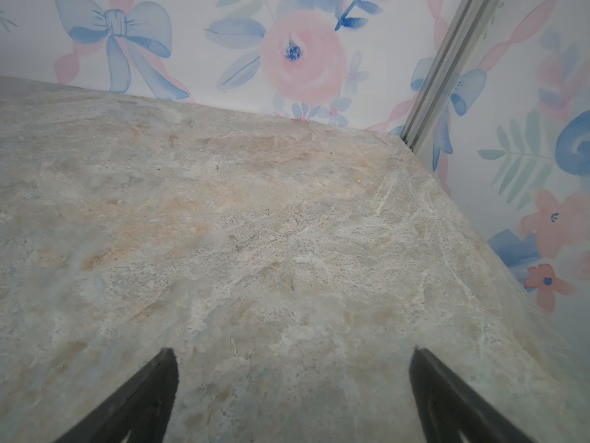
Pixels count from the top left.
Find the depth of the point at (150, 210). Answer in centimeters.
Looks like 22.4 cm.
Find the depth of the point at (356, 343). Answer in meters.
Roughly 0.175 m from the viewpoint.
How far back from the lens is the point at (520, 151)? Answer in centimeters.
The point at (520, 151) sits about 31.3 cm away.
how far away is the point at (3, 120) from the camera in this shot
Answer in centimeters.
Approximately 27.5 cm.
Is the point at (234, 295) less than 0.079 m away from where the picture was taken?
no
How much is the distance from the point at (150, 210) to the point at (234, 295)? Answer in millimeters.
I'd say 113 mm.
